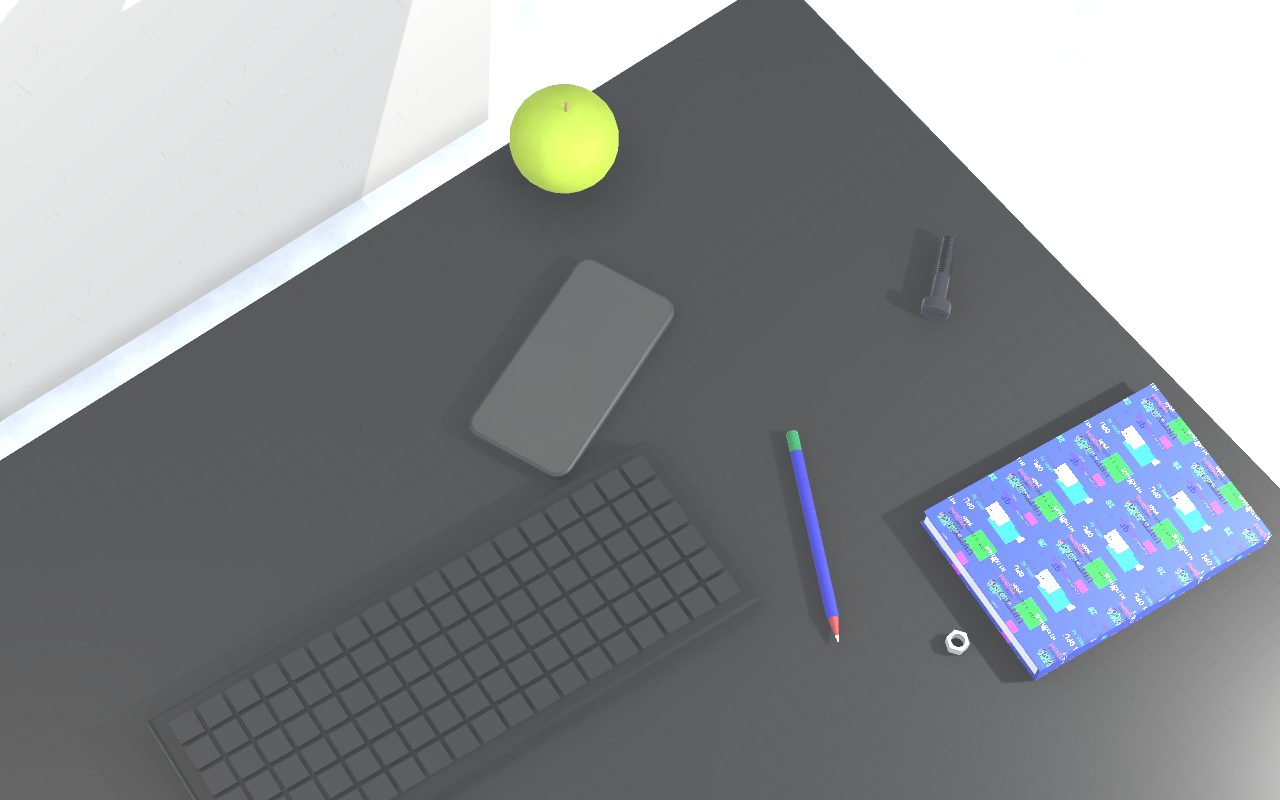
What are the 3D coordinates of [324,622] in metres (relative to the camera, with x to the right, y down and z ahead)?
(-0.192, 0.135, 1.673)

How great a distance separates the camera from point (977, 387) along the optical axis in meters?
1.795

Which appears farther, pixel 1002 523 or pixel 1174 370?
pixel 1174 370

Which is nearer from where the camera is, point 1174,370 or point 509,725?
point 509,725

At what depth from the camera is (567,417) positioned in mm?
1756

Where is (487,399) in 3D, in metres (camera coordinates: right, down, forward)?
(-0.098, 0.000, 1.758)

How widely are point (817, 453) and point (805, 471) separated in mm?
20

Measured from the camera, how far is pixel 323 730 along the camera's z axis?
1.640 meters

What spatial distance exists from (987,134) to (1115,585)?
0.974 meters

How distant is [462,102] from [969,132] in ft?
1.594

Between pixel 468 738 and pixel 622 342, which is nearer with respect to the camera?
pixel 468 738

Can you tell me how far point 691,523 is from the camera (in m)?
1.720

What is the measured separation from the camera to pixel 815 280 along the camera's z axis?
182.5cm

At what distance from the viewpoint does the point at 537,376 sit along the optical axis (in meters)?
1.768

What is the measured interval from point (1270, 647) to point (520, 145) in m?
0.578

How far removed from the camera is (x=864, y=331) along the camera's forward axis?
180.9cm

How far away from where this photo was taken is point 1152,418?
1.774m
